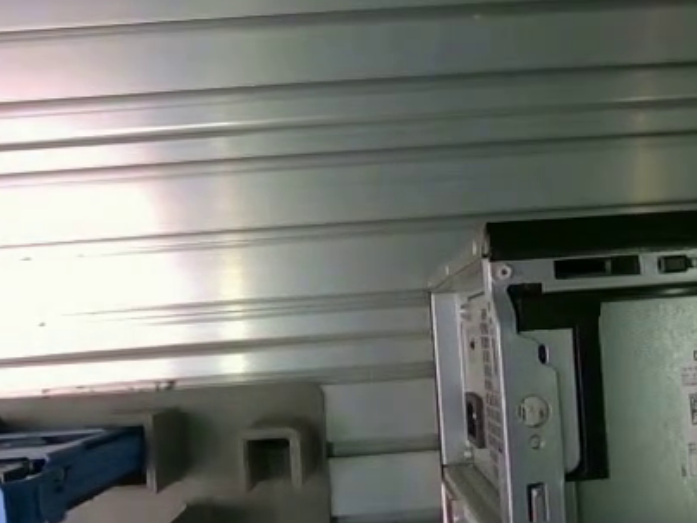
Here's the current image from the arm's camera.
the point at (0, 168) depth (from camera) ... 38.6 cm.
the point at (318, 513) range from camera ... 35.6 cm.
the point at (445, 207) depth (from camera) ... 37.9 cm.
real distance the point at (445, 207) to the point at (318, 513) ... 17.9 cm.
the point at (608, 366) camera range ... 21.0 cm.
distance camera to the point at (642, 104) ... 38.3 cm.
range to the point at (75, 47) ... 39.3 cm.
